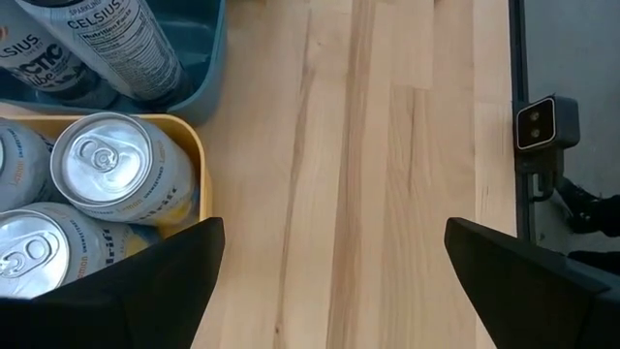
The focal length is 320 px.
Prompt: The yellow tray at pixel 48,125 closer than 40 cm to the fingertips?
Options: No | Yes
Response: Yes

